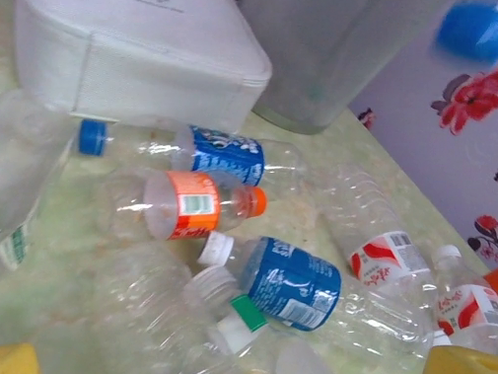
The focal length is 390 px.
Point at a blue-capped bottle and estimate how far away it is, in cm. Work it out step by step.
Location: (270, 165)
Endpoints: (79, 133), (304, 173)
Size in pixels = √((304 - 79)² + (173 - 133)²) = 229 px
Real size ≈ 22.7 cm
Distance from the camera = focal length · real size / size in pixels = 390 · 22.7 / 229 = 38.7 cm
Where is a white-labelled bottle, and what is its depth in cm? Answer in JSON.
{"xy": [469, 313], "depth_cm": 40.3}
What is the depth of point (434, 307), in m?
0.379
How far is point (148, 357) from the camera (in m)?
0.256
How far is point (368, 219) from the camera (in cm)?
41.9
